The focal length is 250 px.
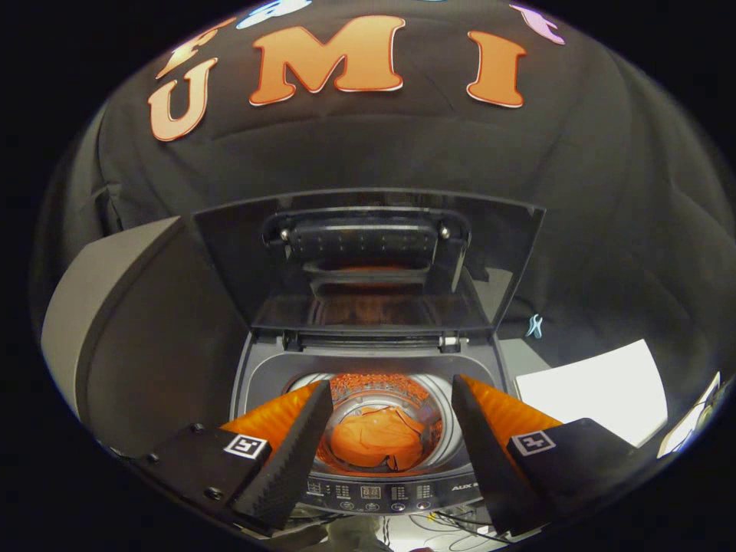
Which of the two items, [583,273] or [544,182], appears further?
[583,273]

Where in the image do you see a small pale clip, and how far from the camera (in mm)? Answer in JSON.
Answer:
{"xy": [534, 326], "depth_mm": 959}

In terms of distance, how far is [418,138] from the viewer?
514 mm

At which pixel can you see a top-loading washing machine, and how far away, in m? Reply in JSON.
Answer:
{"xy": [264, 376], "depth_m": 0.313}

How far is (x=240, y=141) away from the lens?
49.3cm

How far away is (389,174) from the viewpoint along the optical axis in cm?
58.3

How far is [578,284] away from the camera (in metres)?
0.829

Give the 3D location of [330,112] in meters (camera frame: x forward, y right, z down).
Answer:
(0.464, -0.106, -0.453)

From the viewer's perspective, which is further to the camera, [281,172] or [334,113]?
[281,172]

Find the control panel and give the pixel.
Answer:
[386, 491]

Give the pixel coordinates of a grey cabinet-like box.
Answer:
[126,337]

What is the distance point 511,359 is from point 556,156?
3.338ft

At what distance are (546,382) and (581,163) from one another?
0.786m

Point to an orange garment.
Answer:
(377, 438)

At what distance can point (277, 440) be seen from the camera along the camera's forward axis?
7.6 cm

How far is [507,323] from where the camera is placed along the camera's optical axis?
3.254 feet

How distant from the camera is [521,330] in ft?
3.343

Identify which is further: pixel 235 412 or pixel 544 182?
pixel 544 182

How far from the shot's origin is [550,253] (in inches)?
28.84

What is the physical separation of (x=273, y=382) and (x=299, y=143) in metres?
0.599

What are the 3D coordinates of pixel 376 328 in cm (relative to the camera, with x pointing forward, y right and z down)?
(34.1, 1.2, 8.5)

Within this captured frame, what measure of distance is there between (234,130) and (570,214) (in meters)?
1.100
